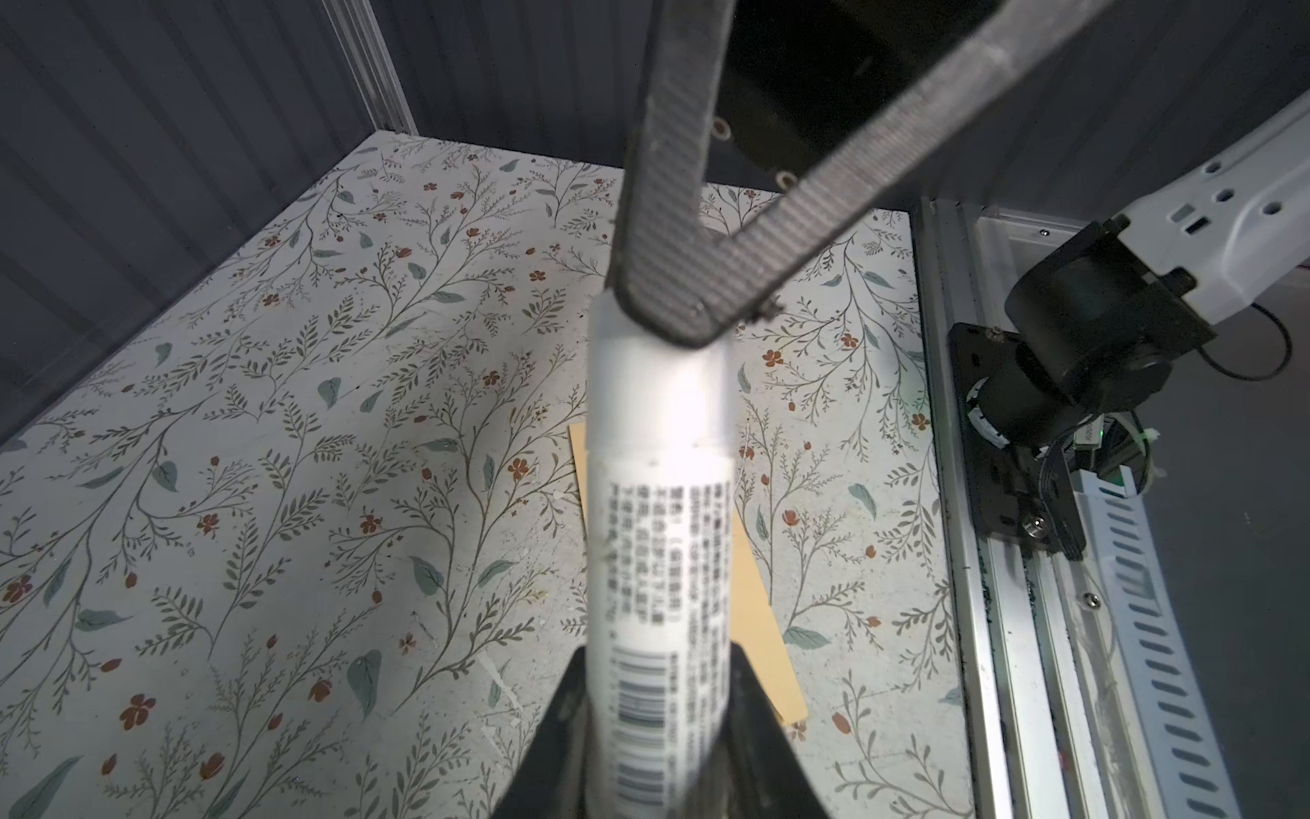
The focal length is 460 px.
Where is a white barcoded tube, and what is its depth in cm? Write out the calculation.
Location: (662, 411)
Edges: (587, 553), (730, 555)
Span in pixels = sqrt((730 - 587)^2 + (555 - 553)^2) = 143 px
True span ≈ 2.3 cm
Depth = focal length * true span / span in pixels = 460 * 2.3 / 143 = 7.4 cm
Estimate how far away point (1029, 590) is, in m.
0.317
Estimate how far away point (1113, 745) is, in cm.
26.2
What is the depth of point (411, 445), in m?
0.363
